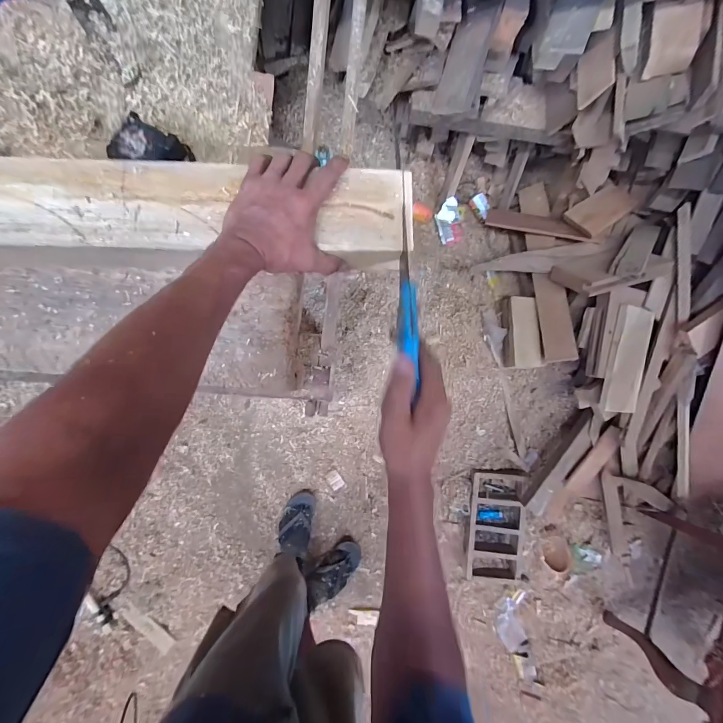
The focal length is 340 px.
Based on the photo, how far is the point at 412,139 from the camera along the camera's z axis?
106.2 cm

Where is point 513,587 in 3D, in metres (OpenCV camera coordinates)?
(0.534, 0.794, 1.191)

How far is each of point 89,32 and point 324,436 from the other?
3.543 feet

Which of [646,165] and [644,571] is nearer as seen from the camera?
[646,165]

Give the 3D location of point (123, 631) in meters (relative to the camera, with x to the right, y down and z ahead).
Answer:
(-0.806, 0.915, 1.158)

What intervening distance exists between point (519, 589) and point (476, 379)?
0.77m

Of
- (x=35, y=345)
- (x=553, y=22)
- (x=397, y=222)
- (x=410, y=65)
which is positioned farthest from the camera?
(x=410, y=65)

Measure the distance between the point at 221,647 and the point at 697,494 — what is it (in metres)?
1.67

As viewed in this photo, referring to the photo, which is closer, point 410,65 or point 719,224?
point 410,65

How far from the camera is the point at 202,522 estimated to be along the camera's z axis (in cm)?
120.5

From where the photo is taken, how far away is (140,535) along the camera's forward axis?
3.882 ft

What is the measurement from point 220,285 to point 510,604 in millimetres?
1422

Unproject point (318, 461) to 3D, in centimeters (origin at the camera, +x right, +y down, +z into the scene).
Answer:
(-15.6, 36.1, 122.4)

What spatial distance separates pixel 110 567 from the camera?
1152 millimetres

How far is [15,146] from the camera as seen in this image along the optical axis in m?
0.48

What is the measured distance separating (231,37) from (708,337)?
4.226ft

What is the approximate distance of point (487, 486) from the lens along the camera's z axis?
1194 mm

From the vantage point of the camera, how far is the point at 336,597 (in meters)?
1.21

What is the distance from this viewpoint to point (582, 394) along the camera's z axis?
101.9cm

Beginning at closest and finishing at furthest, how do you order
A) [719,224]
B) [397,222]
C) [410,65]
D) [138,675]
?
[397,222] → [410,65] → [719,224] → [138,675]

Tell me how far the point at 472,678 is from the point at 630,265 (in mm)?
1401

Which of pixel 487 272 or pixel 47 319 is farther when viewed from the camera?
pixel 487 272

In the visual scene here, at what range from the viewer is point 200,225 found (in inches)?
16.39
